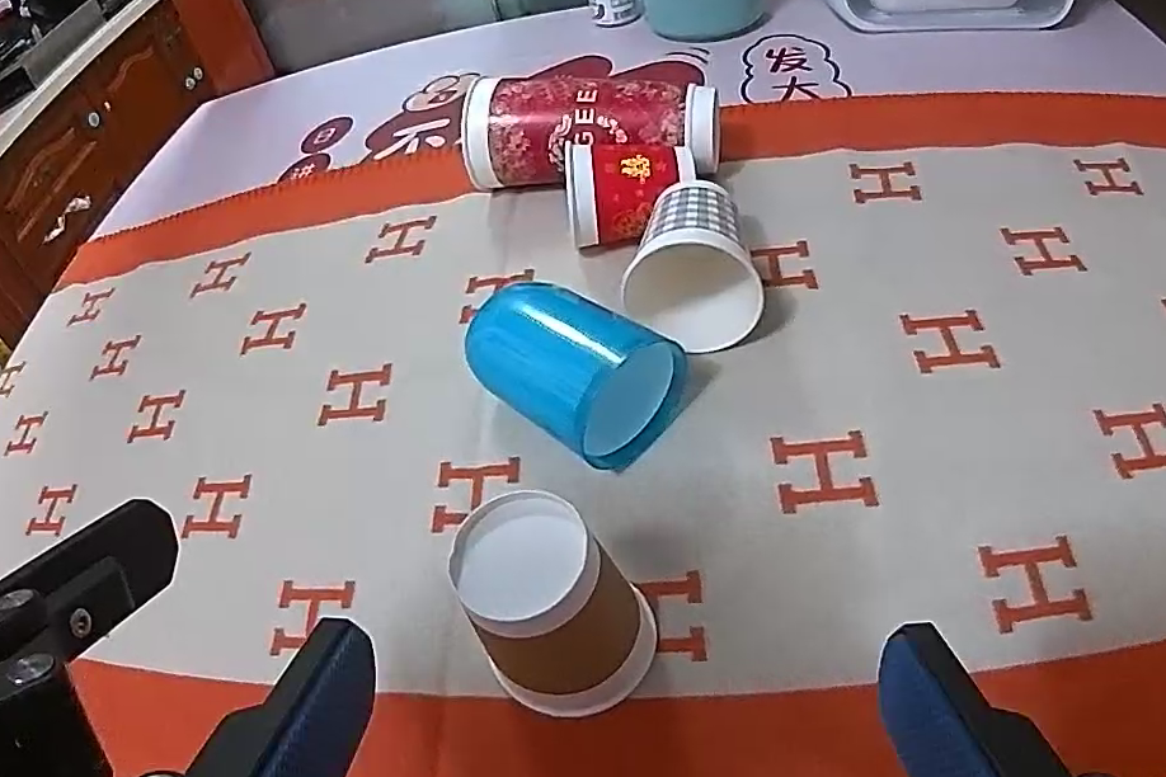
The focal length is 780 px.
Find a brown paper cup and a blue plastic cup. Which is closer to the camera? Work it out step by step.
Brown paper cup: at (560, 621), depth ≈ 27.3 cm
Blue plastic cup: at (588, 375), depth ≈ 36.3 cm
Depths: 27.3 < 36.3
Closer: brown paper cup
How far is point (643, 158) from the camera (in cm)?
46.6
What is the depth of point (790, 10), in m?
0.71
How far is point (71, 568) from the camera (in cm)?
11.3
